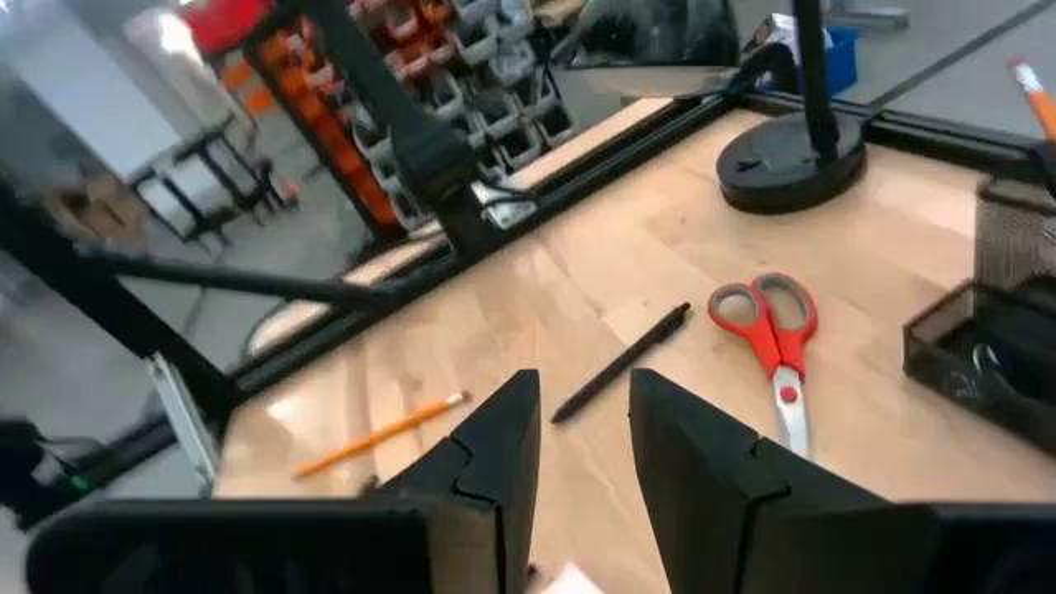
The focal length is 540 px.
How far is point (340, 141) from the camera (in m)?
2.28
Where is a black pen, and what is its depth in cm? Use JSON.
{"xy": [669, 324], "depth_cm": 42.5}
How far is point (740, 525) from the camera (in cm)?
6.1
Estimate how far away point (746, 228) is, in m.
0.48
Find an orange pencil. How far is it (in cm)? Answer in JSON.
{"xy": [459, 396], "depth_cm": 47.5}
